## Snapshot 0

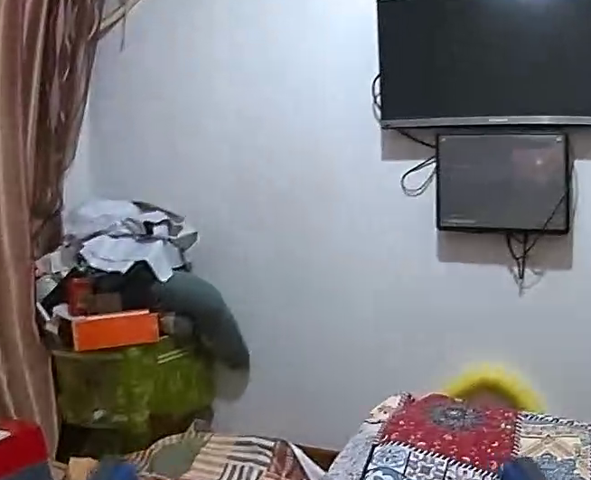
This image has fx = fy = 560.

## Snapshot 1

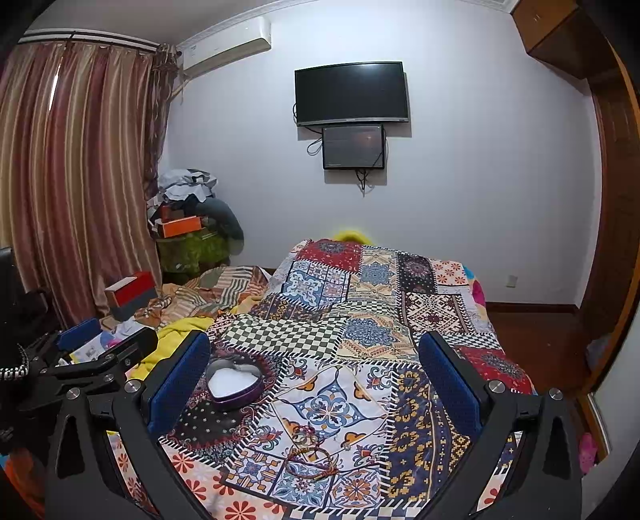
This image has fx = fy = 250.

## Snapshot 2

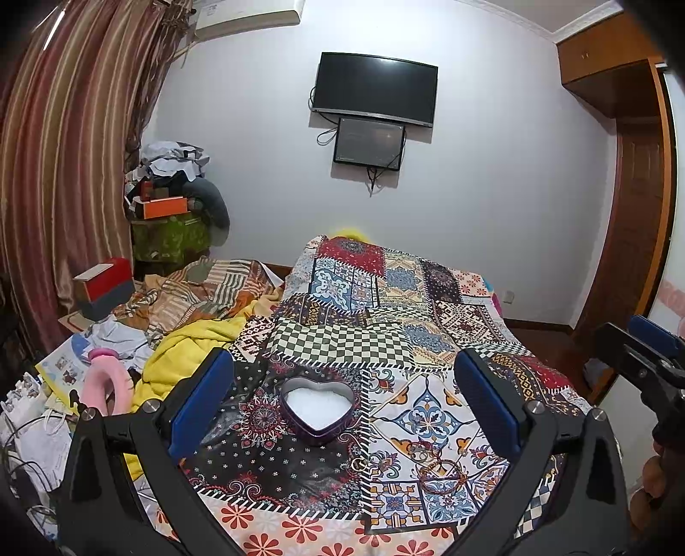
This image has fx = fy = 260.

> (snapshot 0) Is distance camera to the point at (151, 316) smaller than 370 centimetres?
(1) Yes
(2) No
1
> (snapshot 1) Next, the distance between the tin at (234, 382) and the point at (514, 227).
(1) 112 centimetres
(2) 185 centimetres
2
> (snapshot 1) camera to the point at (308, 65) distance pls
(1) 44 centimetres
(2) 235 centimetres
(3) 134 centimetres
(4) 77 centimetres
3
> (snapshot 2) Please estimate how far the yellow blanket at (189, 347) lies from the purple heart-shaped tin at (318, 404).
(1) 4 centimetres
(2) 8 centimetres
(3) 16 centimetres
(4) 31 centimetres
4
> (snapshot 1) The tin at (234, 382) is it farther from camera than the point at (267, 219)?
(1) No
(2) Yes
1
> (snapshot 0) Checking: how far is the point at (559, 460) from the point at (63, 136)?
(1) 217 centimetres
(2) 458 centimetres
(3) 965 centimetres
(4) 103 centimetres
1
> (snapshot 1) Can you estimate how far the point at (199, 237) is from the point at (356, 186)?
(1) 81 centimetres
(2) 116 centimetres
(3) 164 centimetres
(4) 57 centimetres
2
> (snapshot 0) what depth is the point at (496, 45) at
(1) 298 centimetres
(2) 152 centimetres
2
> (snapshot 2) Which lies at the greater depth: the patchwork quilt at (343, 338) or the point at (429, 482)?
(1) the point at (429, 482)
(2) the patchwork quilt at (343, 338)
2
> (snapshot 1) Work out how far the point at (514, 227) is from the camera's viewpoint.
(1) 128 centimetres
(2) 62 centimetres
1
